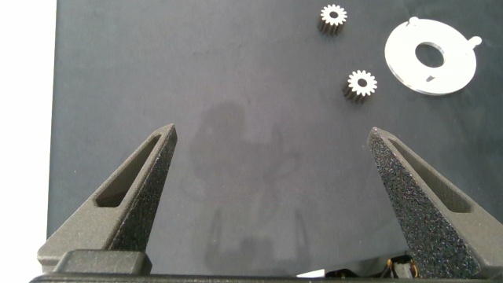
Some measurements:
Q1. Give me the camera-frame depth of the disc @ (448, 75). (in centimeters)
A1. That's 39.5 cm.

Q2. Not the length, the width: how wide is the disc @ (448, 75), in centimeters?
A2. About 14.2 cm across.

